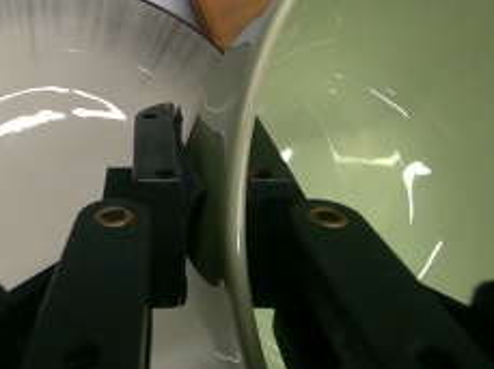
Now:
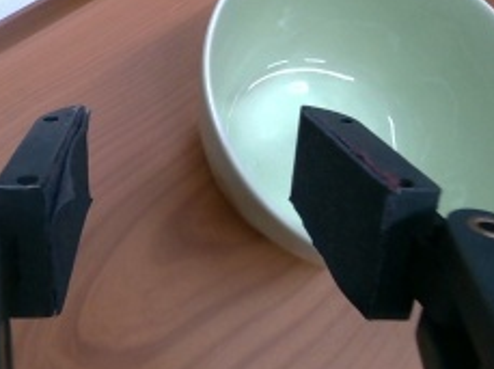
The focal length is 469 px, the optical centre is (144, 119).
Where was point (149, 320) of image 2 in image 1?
hidden
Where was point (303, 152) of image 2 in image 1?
on the gripper
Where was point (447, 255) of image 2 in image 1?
on the gripper
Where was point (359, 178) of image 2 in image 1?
on the gripper
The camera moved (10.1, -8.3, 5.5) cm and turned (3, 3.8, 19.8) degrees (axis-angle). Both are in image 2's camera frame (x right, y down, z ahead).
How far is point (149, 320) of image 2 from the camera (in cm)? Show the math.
In image 1: hidden, so can't triangulate
Estimated depth ~ 17.0 cm
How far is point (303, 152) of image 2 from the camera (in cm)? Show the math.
In image 1: it moves with the camera, so can't triangulate
Estimated depth ~ 9.9 cm
